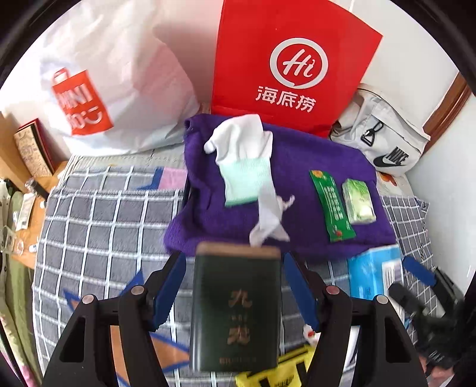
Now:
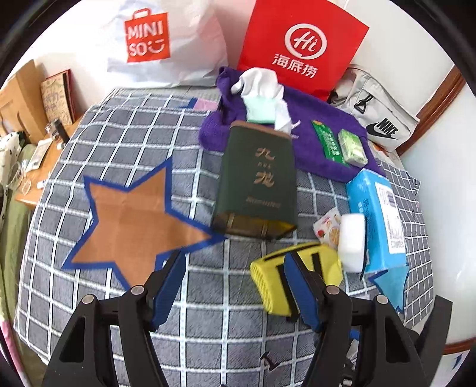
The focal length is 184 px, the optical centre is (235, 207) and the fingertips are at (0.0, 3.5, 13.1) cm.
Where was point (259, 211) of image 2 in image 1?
[235, 366]
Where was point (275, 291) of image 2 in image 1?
out of view
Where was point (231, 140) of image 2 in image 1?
[199, 277]
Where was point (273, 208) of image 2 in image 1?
[249, 363]
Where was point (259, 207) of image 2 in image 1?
[234, 364]
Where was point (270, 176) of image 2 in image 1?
[246, 330]
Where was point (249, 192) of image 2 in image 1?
[223, 352]
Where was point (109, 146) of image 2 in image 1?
[77, 251]
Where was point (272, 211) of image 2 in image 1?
[247, 366]
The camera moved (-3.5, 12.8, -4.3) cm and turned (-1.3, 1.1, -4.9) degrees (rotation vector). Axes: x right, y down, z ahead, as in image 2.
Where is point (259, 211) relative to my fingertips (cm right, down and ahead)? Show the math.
In image 1: (235, 366)
Lens distortion: too large to triangulate
Estimated depth ≈ 15.5 cm
Right of the camera = (x − centre x) × depth ÷ focal length = (259 − 235) × 15.5 ÷ 184 = 2.0 cm
Down from the camera = (y − centre y) × depth ÷ focal length = (211 − 207) × 15.5 ÷ 184 = 0.3 cm
Offset = (right, down, depth) − fingertips = (2.0, 0.3, 15.5) − (0.0, 3.5, 13.1) = (2.0, -3.2, 2.4) cm
Between the fingers? no
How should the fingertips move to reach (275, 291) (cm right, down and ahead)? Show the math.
In image 1: out of view, so can't triangulate
Estimated depth ≈ 16.2 cm
Right of the camera ≈ 3.9 cm
Down from the camera ≈ 8.2 cm
Offset = (right, down, depth) − fingertips = (3.9, 8.2, 16.2) − (0.0, 3.5, 13.1) = (3.9, 4.7, 3.1) cm
Between the fingers? no
